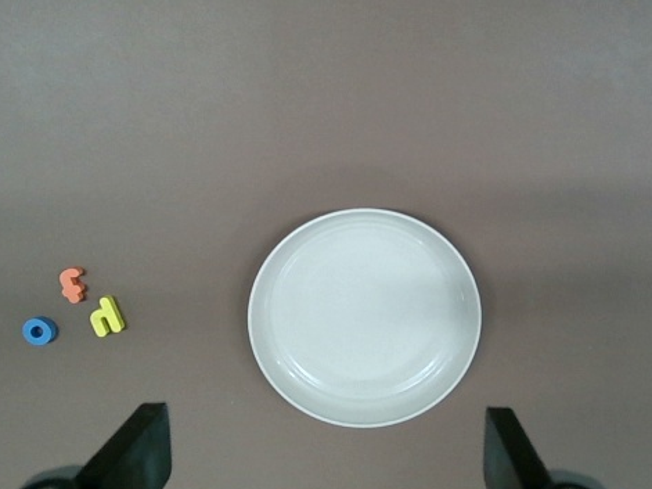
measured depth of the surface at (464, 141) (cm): 44
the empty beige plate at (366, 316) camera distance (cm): 48
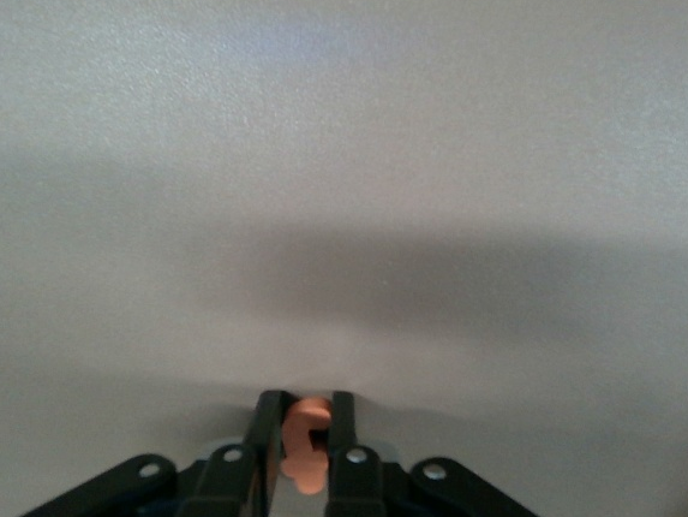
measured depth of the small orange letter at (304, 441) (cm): 15
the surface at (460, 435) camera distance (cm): 16
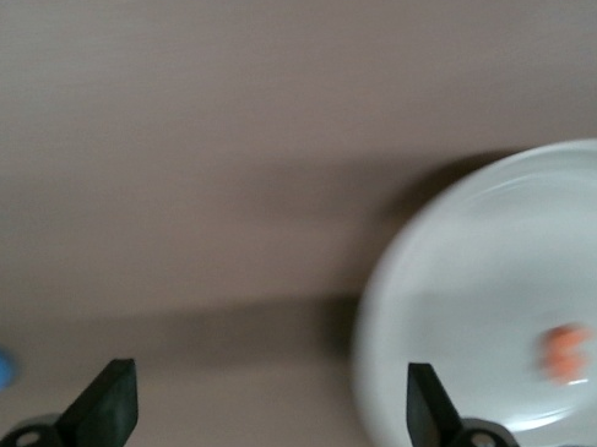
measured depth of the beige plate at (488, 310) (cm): 25
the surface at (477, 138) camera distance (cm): 23
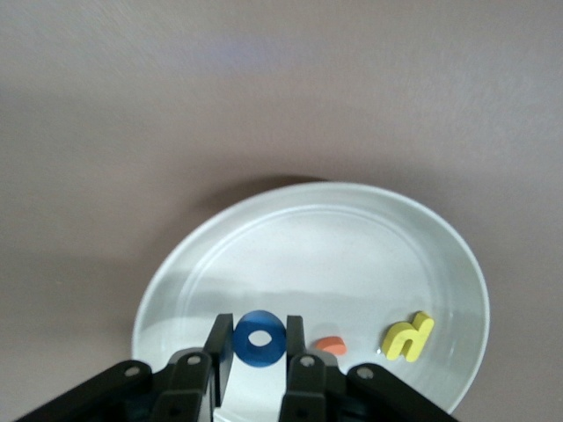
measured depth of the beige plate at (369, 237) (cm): 19
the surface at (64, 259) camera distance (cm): 18
